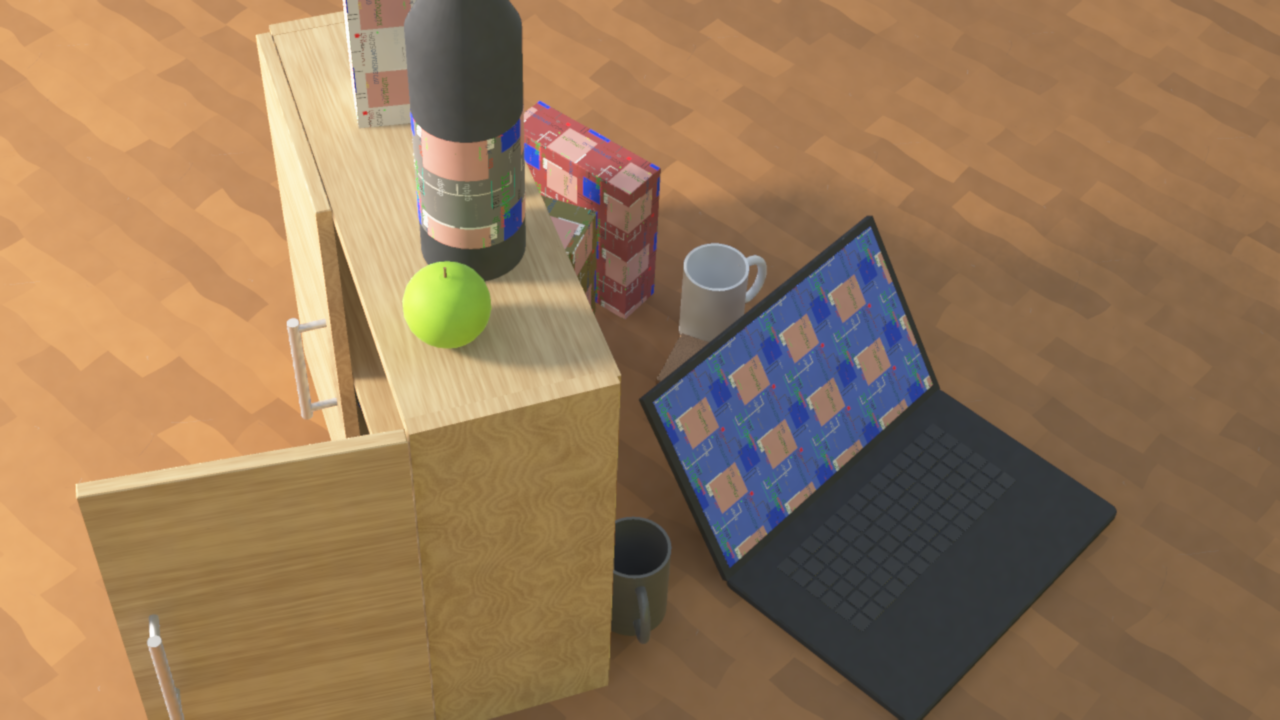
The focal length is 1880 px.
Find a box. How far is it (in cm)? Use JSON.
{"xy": [604, 190], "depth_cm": 201.2}
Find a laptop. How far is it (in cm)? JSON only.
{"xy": [863, 483], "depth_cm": 198.0}
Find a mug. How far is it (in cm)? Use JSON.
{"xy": [639, 592], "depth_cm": 179.0}
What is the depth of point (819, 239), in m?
2.232
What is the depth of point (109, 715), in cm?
178.3
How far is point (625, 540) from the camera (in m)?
1.855
